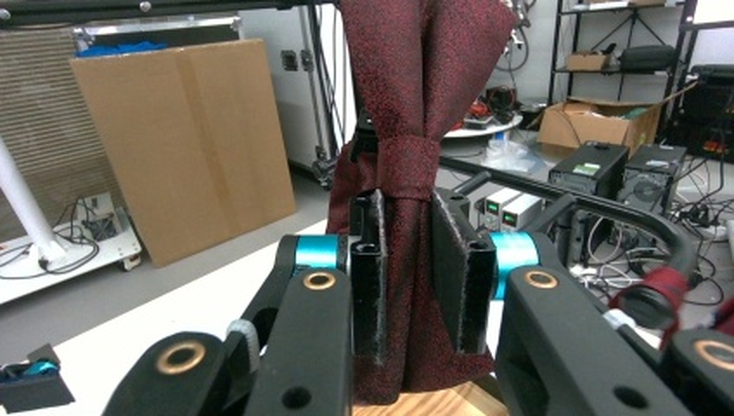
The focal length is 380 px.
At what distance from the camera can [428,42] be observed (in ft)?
0.338

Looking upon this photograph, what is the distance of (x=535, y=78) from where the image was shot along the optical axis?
303.8 cm

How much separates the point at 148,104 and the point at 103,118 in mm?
168

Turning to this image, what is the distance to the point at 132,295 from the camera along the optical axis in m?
1.572

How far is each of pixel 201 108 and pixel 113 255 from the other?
30.18 inches

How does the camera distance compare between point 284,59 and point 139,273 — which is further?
point 284,59

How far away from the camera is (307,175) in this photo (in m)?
2.582

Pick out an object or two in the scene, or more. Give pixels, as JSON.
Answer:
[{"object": "dark red tie", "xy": [416, 165]}]

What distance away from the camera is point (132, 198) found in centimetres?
159.7

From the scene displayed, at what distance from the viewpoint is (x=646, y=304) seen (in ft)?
0.385

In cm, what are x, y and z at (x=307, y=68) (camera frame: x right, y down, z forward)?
(-31.2, -74.0, 198.6)

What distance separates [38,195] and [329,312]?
2332 mm

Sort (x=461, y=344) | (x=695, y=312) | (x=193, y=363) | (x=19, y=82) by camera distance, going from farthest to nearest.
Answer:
1. (x=19, y=82)
2. (x=695, y=312)
3. (x=461, y=344)
4. (x=193, y=363)

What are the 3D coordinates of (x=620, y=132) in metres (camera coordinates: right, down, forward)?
(1.384, -0.413, 2.030)

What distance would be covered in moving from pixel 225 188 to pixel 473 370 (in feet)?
6.116

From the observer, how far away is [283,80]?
2.197 metres

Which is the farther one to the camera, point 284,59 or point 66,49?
point 284,59

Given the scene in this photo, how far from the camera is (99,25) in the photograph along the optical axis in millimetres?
1562
